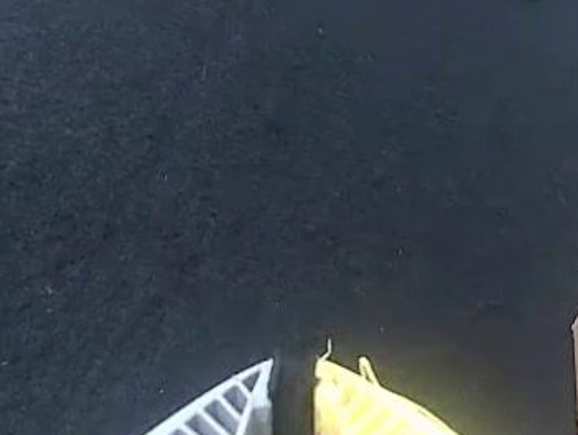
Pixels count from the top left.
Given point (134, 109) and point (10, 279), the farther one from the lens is point (134, 109).
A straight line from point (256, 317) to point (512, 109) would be 16.8cm long.
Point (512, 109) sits 33.8cm from the camera.
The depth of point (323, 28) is 35.6cm.
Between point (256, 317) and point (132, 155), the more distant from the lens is point (132, 155).
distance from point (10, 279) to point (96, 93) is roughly 9.2cm
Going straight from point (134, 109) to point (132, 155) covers 2.6cm.
